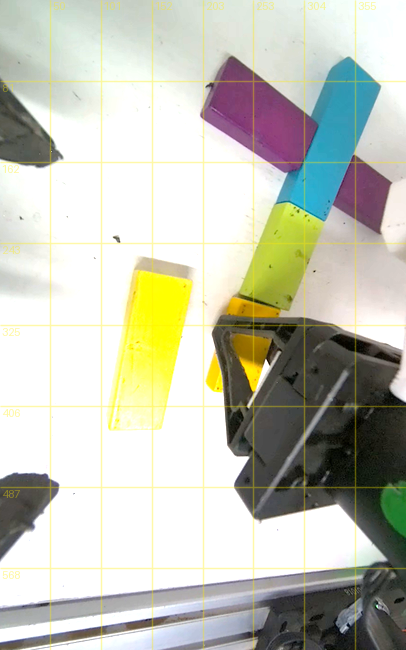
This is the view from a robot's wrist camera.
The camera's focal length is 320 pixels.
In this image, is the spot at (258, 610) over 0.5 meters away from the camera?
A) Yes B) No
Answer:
B
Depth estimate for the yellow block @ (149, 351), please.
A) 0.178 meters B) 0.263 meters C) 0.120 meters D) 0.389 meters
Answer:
A
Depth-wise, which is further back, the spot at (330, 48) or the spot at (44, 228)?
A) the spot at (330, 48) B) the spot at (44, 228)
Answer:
A
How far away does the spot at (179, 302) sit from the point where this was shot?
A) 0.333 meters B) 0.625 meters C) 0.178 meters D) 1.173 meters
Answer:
C
